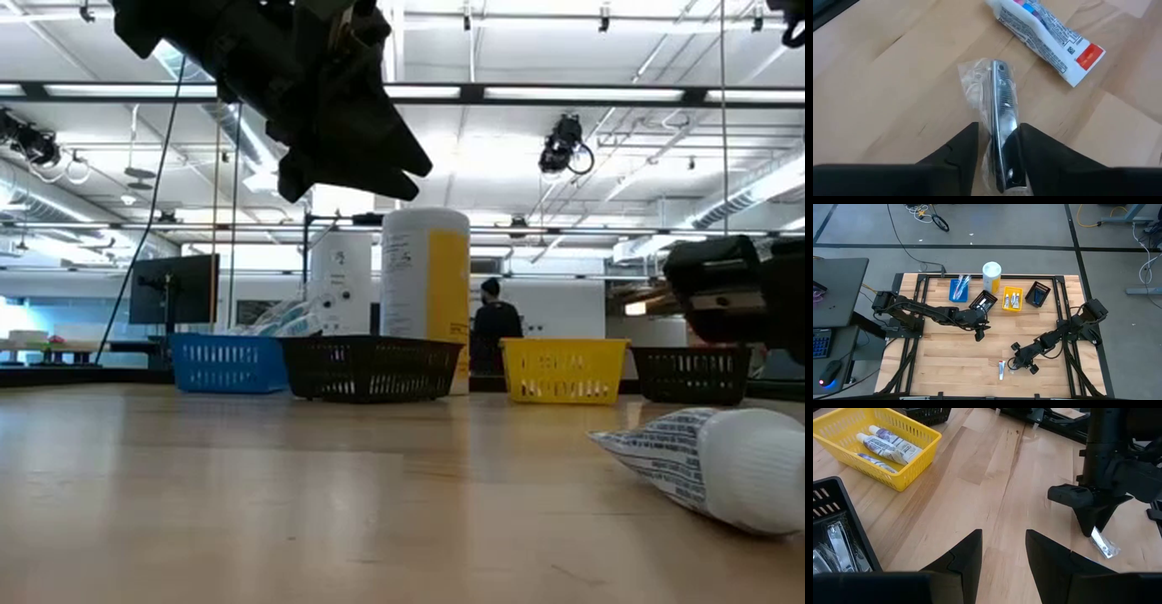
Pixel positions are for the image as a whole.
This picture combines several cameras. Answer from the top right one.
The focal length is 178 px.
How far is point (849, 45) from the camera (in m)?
0.12
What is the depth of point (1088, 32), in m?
0.12
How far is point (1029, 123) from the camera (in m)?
0.10
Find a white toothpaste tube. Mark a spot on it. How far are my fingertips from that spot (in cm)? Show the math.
Where the fingertips would meet: at (1003, 129), depth ≈ 10.9 cm
White toothpaste tube: at (1047, 35), depth ≈ 10.9 cm
Ahead = object depth − fingertip depth = 10.9 − 10.9 = 0.0 cm
Right of the fingertips ≈ 2.7 cm
Down from the fingertips ≈ -5.8 cm
Total distance = √(ahead² + right² + down²) = √(0.0² + 2.7² + (-5.8)²) = 6.4 cm
